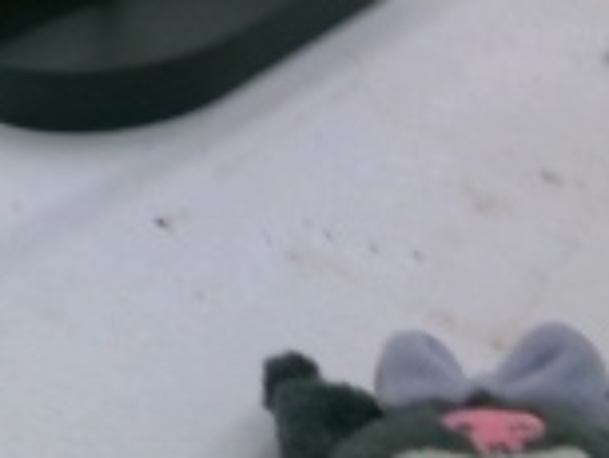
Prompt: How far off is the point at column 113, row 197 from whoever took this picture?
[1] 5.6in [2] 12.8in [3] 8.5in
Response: [2] 12.8in

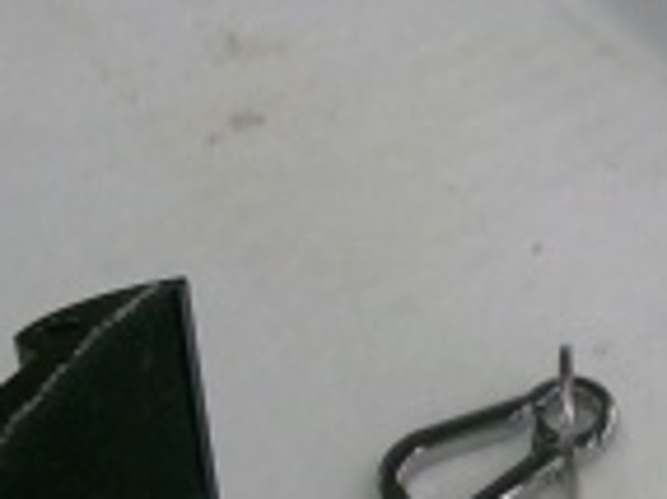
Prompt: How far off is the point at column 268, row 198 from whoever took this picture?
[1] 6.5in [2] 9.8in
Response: [2] 9.8in

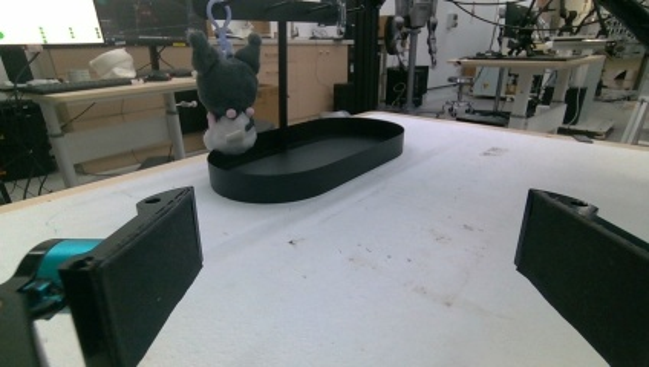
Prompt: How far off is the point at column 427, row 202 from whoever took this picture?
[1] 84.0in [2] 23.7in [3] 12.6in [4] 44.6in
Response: [3] 12.6in

